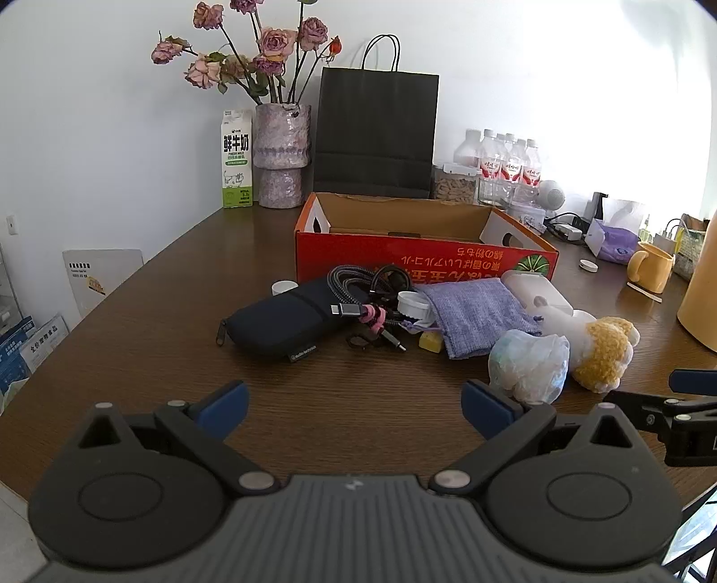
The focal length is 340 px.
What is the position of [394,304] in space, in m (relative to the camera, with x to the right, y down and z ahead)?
(0.039, 0.004, 0.336)

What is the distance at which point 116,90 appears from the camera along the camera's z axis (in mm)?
651

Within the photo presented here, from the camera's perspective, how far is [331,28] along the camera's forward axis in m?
0.607

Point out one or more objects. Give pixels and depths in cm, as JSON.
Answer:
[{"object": "purple cloth bag", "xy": [474, 314], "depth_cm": 29.6}, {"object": "open red cardboard box", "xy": [426, 258], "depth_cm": 37.2}, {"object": "crumpled plastic bag", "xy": [529, 366], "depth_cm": 21.5}, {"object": "black paper bag", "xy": [376, 139], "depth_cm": 65.4}, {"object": "milk carton", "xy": [237, 162], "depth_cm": 68.8}, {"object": "white case", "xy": [537, 289], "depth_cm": 34.0}]

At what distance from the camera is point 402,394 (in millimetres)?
252

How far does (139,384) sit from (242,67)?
68.3 centimetres

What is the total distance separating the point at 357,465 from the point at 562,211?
922mm

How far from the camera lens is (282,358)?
28.1 centimetres

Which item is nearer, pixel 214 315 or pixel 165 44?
pixel 214 315

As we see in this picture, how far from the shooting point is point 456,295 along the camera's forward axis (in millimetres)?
315

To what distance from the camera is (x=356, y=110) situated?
63.0cm

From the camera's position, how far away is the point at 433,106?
60.4 cm

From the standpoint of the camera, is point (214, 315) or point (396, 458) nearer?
point (396, 458)

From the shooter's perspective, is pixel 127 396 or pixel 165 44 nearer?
pixel 127 396

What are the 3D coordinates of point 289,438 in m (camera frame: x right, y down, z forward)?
(-0.044, 0.093, 0.209)

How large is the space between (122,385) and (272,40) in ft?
1.969

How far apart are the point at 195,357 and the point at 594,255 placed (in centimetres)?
79.7

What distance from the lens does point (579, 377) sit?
9.78 inches
